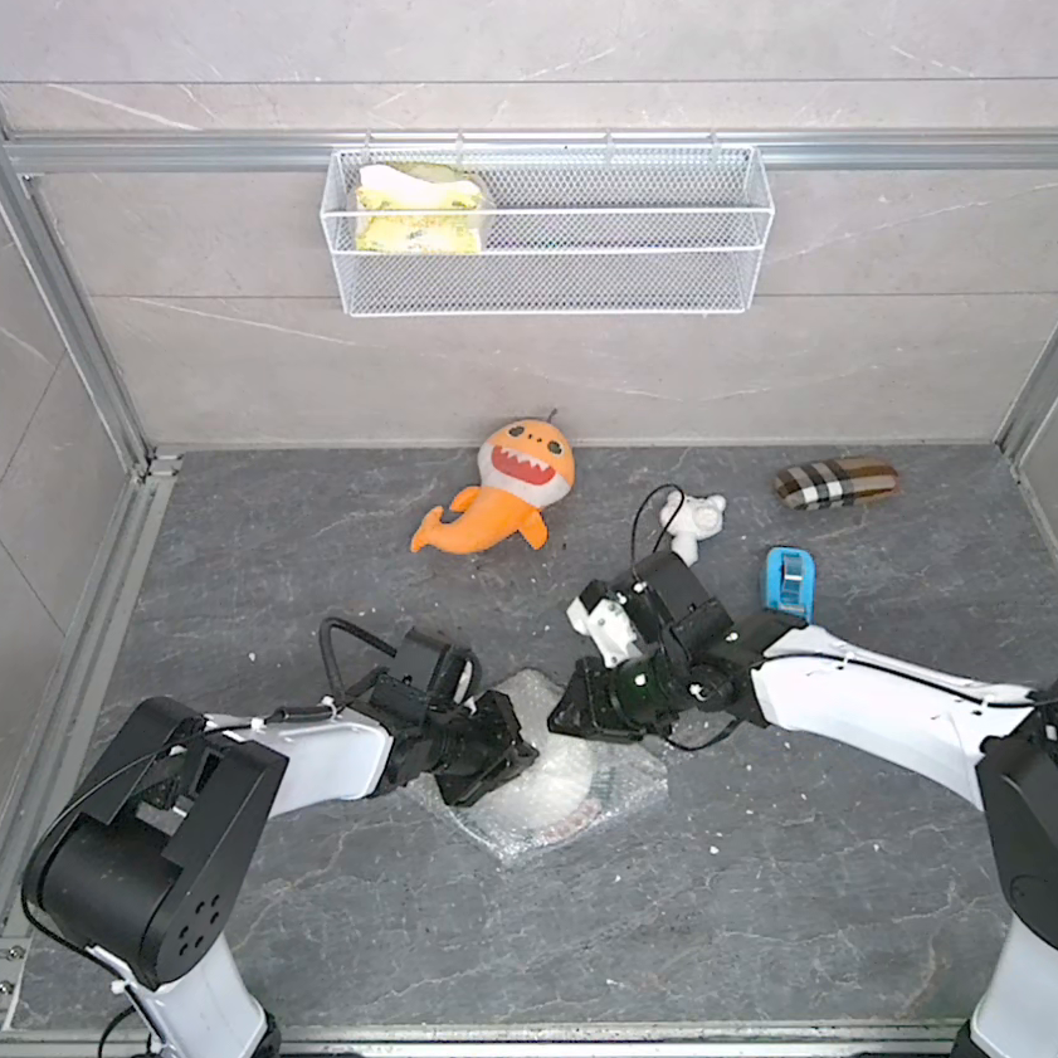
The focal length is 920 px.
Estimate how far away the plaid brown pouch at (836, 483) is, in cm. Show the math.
Edges: (770, 483), (902, 483)
True size ≈ 16.3 cm
Size in the image = 902 - 770 = 132 px
Depth = focal length * true size / size in the image = 920 * 16.3 / 132 = 113.6 cm
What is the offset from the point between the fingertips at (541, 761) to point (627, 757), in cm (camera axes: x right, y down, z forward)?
8.5, -0.6, -0.9
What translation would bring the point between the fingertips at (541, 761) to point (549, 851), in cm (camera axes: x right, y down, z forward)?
0.6, 6.9, -6.0
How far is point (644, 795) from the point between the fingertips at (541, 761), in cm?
10.8
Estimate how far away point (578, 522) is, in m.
1.150
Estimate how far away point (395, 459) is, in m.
1.219
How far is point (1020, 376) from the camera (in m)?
1.181
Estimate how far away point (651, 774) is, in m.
0.929
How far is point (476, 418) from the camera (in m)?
1.202
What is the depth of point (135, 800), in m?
0.495
